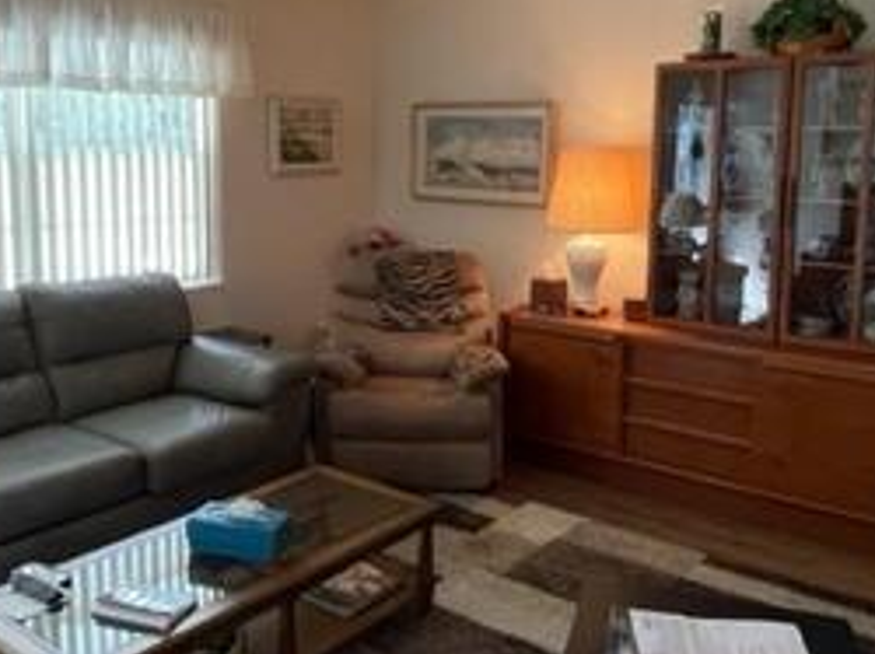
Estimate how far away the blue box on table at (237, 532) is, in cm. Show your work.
Edge pixels: (185, 528), (289, 534)
True size ≈ 27.5 cm
Size in the image = √((289 - 185)² + (534 - 528)²) = 104 px
Focal length ≈ 920 px
Distance = focal length × true size / size in the image = 920 × 27.5 / 104 = 243.3 cm
